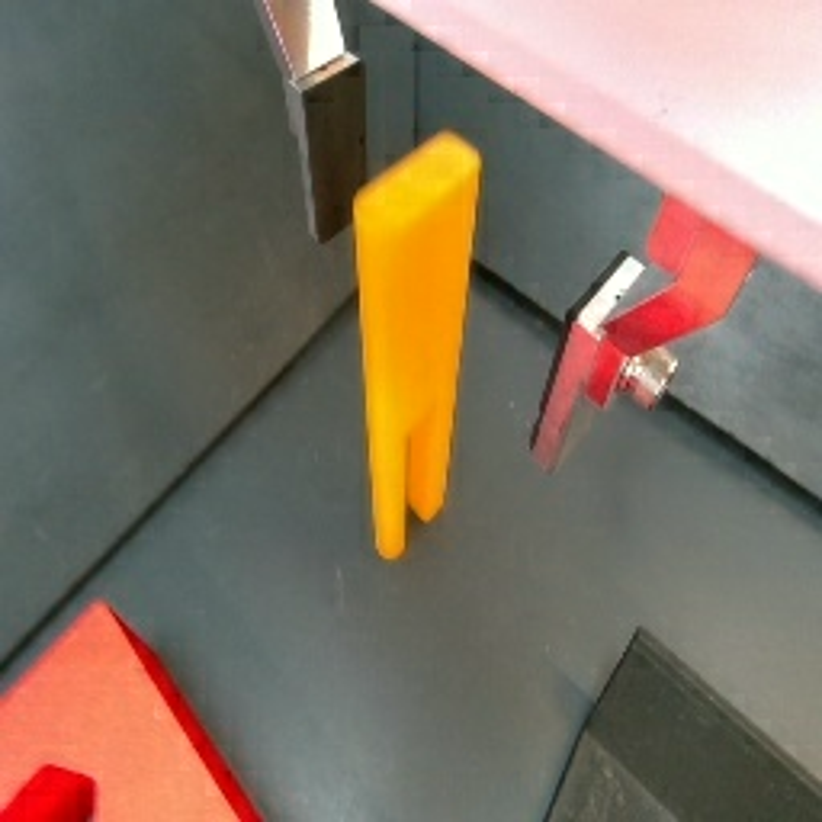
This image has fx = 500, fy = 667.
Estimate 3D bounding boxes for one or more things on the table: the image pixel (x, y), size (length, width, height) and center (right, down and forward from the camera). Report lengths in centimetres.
- orange plastic part: [415, 223], [3.9, 1.6, 15.3], [0.0, 0.0, 19.6] cm

